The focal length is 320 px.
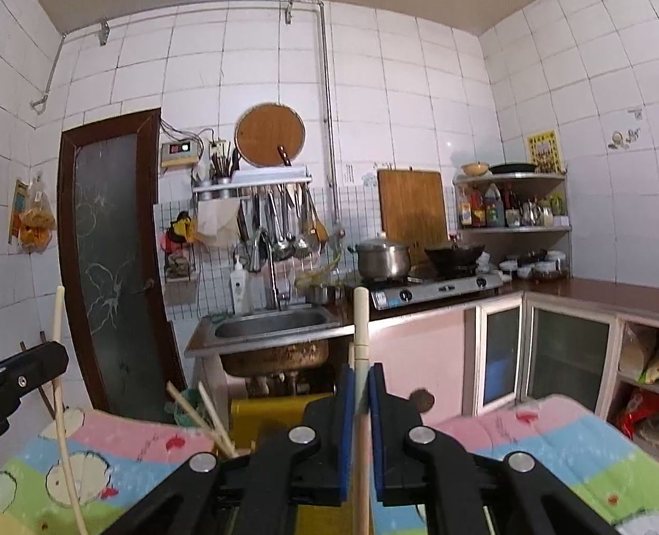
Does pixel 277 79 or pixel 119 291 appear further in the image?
pixel 277 79

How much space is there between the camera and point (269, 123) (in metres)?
1.572

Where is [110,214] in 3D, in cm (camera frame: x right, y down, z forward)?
(-116.2, -29.8, 140.6)

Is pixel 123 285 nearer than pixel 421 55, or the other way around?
pixel 123 285

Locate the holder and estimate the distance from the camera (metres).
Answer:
(254,416), 0.290 metres

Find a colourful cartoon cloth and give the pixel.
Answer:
(542, 447)

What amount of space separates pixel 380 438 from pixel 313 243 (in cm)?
154.6

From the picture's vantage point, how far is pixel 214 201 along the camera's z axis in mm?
1402

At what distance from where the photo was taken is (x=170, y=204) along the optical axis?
148.0 centimetres

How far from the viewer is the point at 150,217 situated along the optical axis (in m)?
1.460

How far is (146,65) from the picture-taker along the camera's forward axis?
1.363 metres

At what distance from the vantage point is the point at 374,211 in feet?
5.828

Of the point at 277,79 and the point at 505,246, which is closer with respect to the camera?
the point at 277,79

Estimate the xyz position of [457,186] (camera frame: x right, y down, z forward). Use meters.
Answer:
(0.815, -0.535, 1.923)

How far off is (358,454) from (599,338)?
141.3cm

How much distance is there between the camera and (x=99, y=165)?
1363 millimetres

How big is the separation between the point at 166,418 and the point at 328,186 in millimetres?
1578

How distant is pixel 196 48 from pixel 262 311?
5.116 ft

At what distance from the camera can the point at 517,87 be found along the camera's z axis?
5.771 feet
